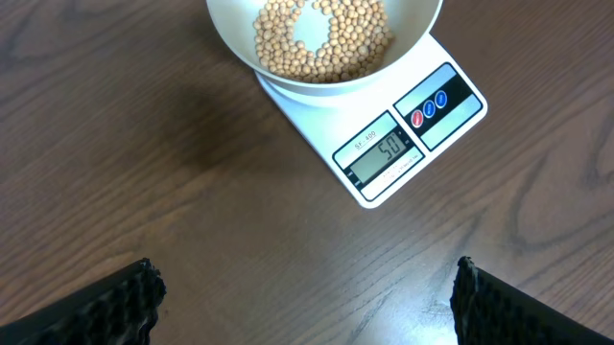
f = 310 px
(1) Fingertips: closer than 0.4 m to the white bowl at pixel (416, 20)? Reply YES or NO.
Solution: YES
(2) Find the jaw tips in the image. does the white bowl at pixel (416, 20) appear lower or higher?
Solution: higher
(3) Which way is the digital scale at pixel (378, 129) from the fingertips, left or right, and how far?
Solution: 0.063 m right
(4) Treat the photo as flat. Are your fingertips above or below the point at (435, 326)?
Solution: above
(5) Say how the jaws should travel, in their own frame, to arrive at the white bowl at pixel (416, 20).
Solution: 0.081 m right, then 0.072 m up, then 0.191 m forward
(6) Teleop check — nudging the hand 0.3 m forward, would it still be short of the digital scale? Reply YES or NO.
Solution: NO
